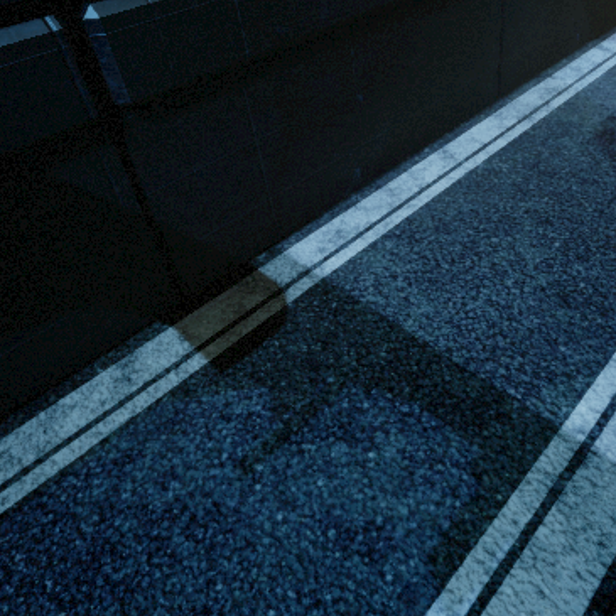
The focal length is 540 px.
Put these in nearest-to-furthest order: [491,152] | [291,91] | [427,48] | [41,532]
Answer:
[41,532] → [291,91] → [427,48] → [491,152]

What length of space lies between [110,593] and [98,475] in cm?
94

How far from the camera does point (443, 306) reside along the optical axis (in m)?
5.42

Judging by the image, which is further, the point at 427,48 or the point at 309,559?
the point at 427,48

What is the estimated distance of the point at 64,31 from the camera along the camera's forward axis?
3803mm

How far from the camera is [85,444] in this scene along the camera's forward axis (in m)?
5.06

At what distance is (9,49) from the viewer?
3657 mm

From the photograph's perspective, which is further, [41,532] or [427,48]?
[427,48]

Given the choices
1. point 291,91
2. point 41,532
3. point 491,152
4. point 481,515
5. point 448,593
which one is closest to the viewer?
point 448,593

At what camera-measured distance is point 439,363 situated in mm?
4951

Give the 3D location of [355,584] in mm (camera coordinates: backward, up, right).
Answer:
(-3890, -1767, 339)

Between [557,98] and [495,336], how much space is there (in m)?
5.36

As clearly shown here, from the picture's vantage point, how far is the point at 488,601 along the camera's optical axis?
3658mm

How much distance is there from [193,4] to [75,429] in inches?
149

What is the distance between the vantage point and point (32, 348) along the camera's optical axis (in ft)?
17.0

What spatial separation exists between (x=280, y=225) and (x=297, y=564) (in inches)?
142

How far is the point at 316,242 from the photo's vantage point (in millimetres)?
6477

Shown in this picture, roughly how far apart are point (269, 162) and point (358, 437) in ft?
9.94

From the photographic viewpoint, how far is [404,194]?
688 centimetres

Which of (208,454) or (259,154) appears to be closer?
(208,454)

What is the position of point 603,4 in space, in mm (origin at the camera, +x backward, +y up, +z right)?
(-9181, 5899, 5765)

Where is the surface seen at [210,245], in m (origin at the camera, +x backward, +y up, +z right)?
(-5.89, 0.70, -1.02)

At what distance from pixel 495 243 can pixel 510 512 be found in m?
2.98
